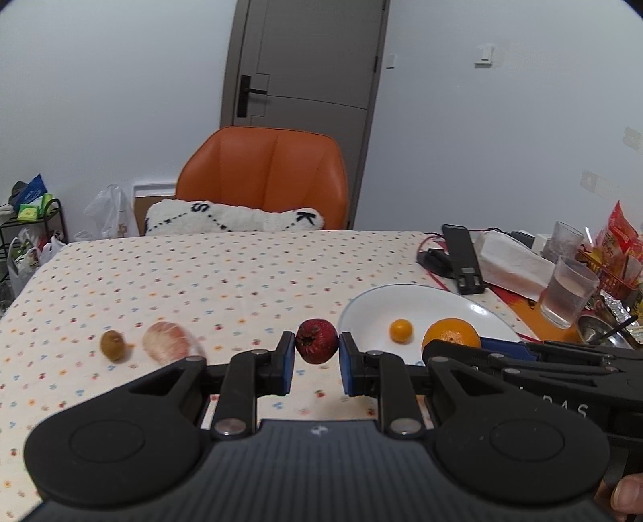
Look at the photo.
Q1. For the small brown kiwi at pixel (113, 345) and the dark red fruit at pixel (316, 341), how much farther from the camera is the first? A rough figure will do.
A1. Approx. 65 mm

Q2. Along the viewing direction, how far away is the spot at pixel (222, 41)? A rough figure will do.
A2. Approx. 1173 mm

Q3. What distance is the spot at pixel (388, 64) from the camera at? A rough figure will do.
A3. Approx. 1405 mm

